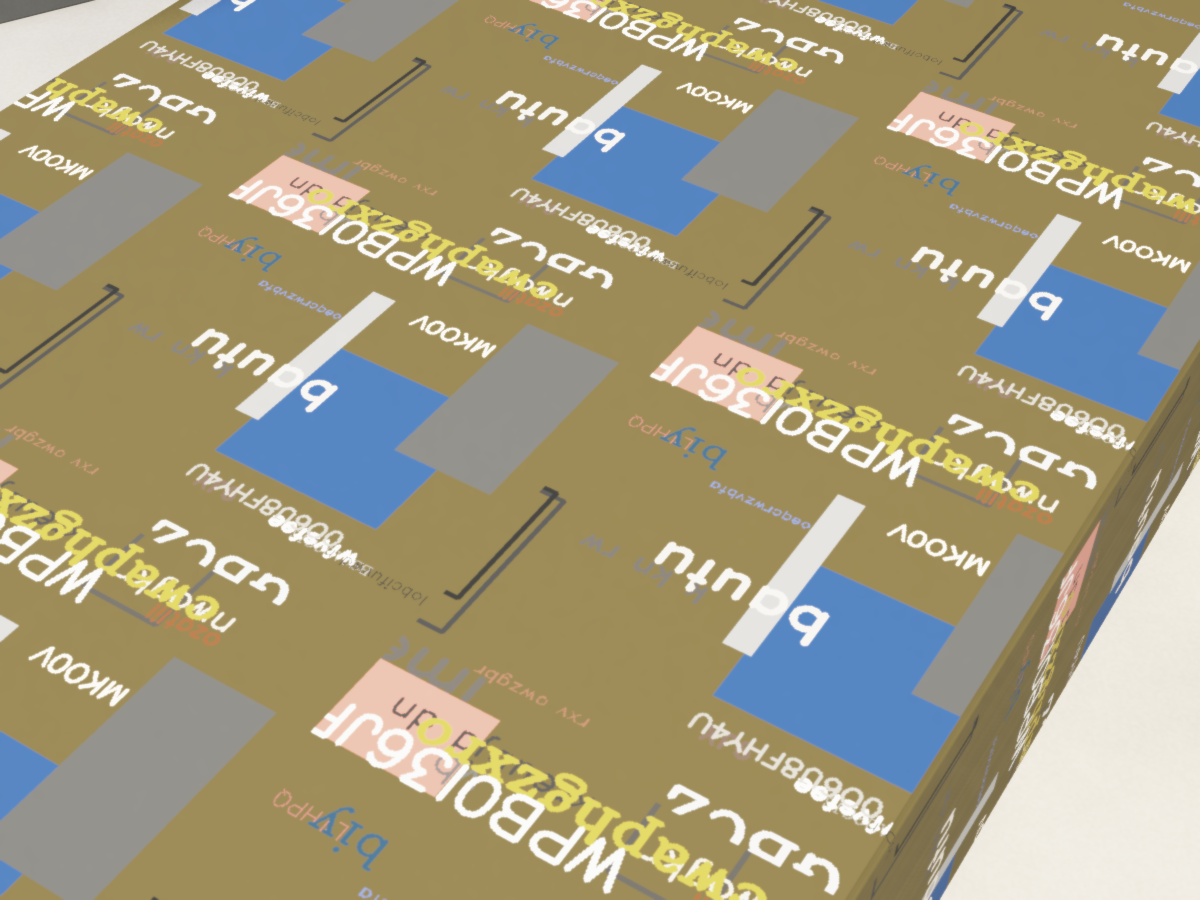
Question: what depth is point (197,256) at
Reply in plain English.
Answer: Along the camera's viewing axis, point (197,256) is 11.4 inches out.

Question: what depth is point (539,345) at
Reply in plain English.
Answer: Along the camera's viewing axis, point (539,345) is 10.9 inches out.

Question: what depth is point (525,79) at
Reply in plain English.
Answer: Along the camera's viewing axis, point (525,79) is 12.9 inches out.

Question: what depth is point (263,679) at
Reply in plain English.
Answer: Along the camera's viewing axis, point (263,679) is 9.0 inches out.

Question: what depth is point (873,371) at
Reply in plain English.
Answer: Along the camera's viewing axis, point (873,371) is 10.8 inches out.

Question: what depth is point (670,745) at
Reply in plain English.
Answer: Along the camera's viewing axis, point (670,745) is 8.8 inches out.

